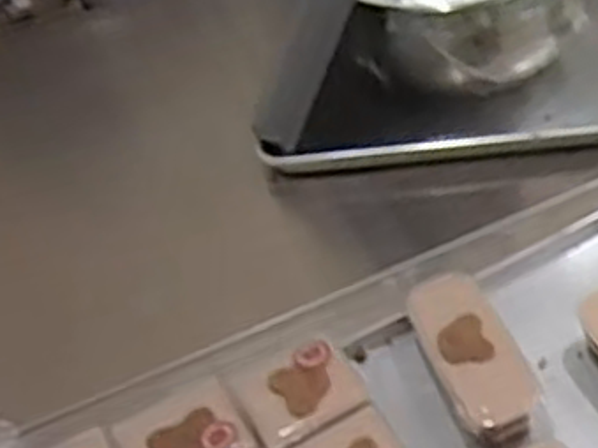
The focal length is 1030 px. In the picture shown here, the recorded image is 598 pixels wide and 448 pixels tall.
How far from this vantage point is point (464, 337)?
807mm

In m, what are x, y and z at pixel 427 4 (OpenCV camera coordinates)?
(0.122, -0.208, 0.981)

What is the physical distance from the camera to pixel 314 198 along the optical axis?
1.03m

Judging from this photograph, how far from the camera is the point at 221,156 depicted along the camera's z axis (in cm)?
124.7

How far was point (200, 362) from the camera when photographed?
900mm

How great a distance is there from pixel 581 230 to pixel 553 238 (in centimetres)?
2.7

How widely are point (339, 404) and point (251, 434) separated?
0.219 ft

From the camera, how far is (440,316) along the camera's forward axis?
82.4 centimetres

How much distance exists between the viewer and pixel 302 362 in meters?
0.83

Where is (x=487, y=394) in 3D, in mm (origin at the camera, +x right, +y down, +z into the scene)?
(142, 129, 775)

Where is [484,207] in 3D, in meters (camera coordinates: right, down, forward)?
(0.185, -0.017, 1.035)

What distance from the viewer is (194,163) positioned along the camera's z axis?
1.28 metres

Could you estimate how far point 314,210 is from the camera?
1.04 metres

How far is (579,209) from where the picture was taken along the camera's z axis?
0.92 m

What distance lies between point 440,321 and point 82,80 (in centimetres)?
175.6
